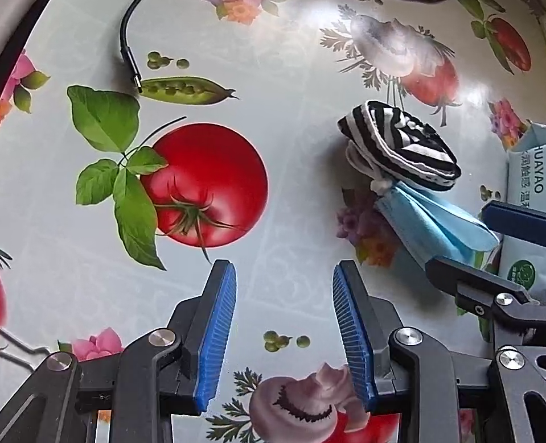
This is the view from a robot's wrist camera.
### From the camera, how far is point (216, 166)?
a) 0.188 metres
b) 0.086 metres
a

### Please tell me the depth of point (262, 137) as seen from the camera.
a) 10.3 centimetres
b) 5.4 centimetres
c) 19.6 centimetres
c

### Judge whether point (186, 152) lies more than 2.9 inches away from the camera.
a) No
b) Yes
b

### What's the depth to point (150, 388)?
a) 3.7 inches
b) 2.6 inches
b

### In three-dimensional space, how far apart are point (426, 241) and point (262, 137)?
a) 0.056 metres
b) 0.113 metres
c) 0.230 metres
b

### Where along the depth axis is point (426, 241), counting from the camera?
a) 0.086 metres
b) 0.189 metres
b

